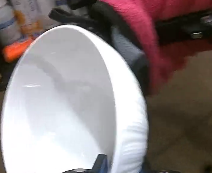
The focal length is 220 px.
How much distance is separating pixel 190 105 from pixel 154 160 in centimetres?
7.2

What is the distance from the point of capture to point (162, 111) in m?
0.21

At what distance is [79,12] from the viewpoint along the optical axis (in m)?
0.31

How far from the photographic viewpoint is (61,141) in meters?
0.16

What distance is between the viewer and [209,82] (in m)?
0.23

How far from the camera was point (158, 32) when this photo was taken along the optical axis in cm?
14.7

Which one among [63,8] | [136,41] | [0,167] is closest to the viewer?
[136,41]

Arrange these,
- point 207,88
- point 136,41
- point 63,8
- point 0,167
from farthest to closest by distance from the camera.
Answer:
point 63,8 → point 207,88 → point 0,167 → point 136,41

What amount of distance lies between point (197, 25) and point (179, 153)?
0.11m

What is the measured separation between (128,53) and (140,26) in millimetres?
19

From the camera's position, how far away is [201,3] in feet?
0.41

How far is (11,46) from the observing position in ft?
1.00

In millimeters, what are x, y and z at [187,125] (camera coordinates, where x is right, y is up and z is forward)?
(76, -36, 198)

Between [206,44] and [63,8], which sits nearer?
[206,44]

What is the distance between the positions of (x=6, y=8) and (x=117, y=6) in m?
0.26

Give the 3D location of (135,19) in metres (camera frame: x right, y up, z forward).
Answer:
(0.018, 0.041, 0.133)

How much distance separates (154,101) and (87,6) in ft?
0.56

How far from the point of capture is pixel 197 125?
0.645 feet

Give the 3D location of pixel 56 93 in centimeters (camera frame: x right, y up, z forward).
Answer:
(-3.7, -0.5, 16.3)

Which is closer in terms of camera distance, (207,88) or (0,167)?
(0,167)

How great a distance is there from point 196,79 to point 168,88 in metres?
0.04

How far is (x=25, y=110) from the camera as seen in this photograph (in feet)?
0.55

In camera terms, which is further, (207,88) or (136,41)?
(207,88)
